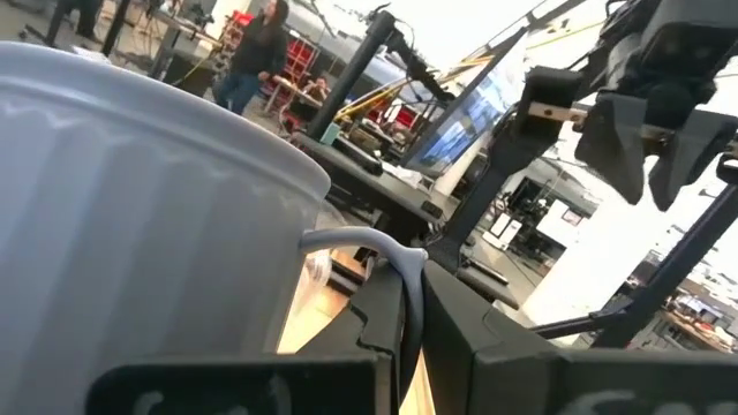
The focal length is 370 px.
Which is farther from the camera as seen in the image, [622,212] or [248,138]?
[622,212]

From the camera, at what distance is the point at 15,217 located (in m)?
0.066

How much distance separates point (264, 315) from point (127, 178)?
0.141 ft

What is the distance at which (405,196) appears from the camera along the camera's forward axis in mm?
1058

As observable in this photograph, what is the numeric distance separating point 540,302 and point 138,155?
4.639 meters

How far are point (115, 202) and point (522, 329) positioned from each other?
0.256 feet

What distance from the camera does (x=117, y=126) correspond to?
0.069m

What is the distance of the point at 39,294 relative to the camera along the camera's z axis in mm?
66

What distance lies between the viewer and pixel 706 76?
26.4 centimetres

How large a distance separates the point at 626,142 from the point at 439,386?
261 millimetres

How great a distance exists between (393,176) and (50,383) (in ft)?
4.041

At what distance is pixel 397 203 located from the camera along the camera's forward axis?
1.029m

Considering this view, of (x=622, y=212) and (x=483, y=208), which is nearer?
(x=483, y=208)

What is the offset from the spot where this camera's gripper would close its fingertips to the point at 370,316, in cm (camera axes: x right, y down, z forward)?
(-1.0, 0.1, -3.9)

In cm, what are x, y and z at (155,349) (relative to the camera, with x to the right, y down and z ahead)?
(-4.4, 2.8, 7.4)

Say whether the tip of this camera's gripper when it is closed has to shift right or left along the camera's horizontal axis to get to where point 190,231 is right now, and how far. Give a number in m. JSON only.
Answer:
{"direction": "left", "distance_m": 0.047}

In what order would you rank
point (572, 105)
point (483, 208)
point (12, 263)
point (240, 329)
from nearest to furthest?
point (12, 263) → point (240, 329) → point (572, 105) → point (483, 208)

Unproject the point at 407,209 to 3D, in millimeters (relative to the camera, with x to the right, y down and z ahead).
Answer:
(97, -5, 1028)

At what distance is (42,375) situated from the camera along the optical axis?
6.7cm

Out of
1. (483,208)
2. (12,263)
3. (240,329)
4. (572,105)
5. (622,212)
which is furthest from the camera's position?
(622,212)

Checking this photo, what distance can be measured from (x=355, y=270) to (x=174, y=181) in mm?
723

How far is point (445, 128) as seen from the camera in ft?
3.288

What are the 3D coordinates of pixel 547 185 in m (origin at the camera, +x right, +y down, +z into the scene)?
(2.194, -0.327, 4.663)

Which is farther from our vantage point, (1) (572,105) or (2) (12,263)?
(1) (572,105)

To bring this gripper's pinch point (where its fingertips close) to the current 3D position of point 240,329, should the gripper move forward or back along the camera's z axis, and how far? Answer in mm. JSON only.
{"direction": "back", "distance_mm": 24}

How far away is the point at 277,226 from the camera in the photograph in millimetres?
89

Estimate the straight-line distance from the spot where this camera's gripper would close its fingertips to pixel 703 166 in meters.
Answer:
0.255
